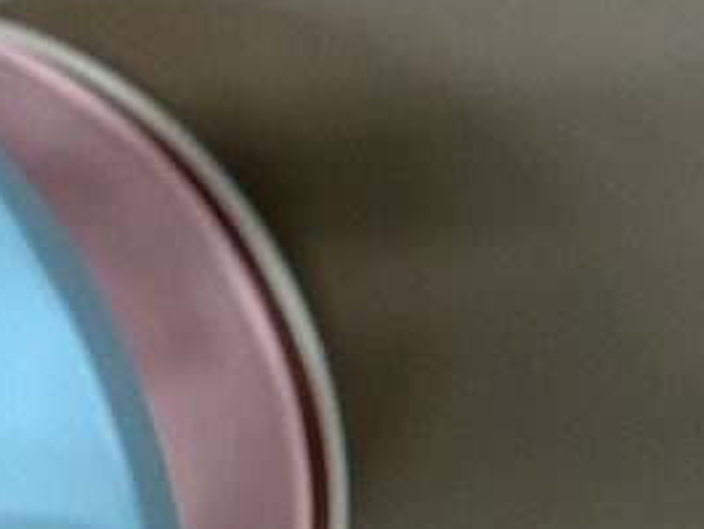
pixel of the pale pink plate	(x=187, y=293)
the spot at pixel (x=118, y=301) camera distance	20.2 cm
line length the spot at pixel (x=237, y=155) to the spot at pixel (x=163, y=213)	2.0 cm
